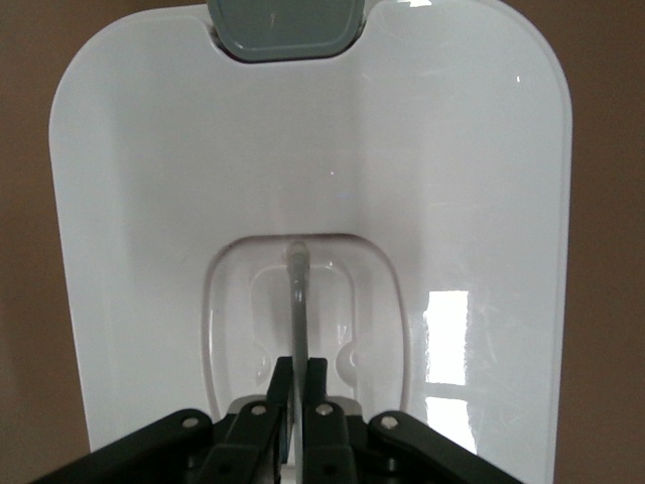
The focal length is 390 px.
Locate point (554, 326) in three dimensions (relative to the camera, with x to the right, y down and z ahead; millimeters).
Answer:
(100, 35, 169)

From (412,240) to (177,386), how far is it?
0.444 ft

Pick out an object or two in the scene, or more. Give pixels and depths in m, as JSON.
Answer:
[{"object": "handle", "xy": [296, 292], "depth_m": 0.174}]

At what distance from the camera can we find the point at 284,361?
157mm

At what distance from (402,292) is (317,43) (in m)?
0.11

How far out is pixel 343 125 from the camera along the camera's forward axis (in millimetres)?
162

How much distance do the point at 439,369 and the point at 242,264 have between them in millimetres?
103

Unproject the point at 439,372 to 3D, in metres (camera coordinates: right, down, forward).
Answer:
(0.052, 0.058, 0.178)

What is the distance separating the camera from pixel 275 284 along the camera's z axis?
183 millimetres

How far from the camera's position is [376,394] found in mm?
183

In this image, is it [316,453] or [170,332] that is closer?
[316,453]

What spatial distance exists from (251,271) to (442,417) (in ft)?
0.37

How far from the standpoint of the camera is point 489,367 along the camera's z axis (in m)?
0.17

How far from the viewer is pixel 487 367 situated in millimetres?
175

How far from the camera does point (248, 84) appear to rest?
0.16 m

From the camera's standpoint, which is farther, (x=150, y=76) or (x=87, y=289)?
(x=87, y=289)

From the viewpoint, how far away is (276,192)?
0.17 m

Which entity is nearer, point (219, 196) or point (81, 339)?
point (219, 196)
